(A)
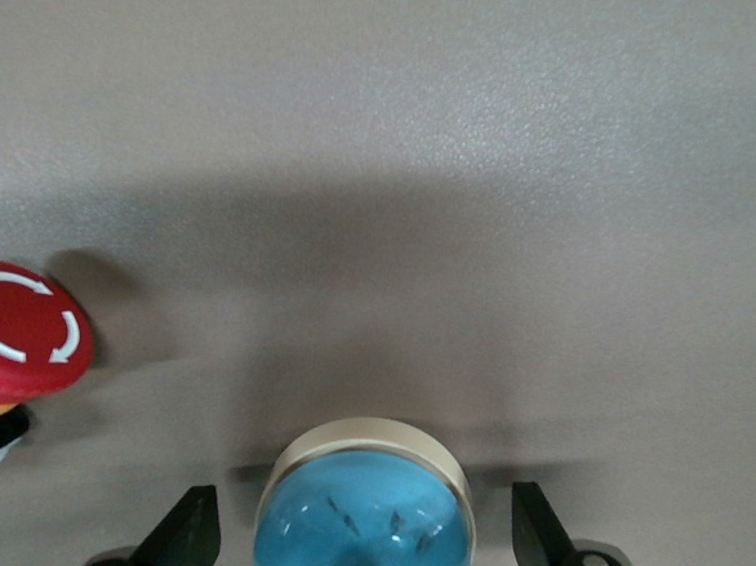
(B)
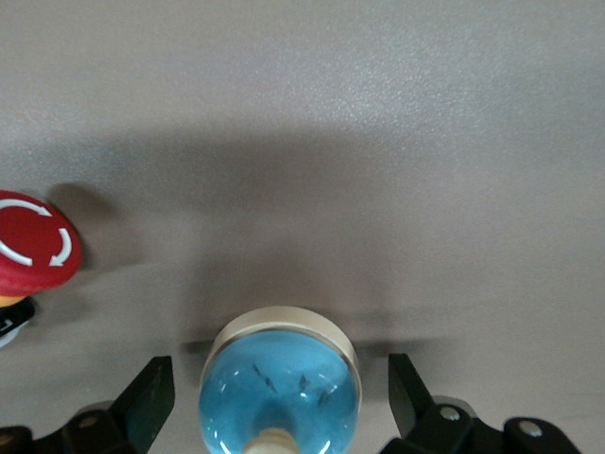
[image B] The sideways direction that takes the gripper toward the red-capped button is left.
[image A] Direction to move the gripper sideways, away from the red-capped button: right.
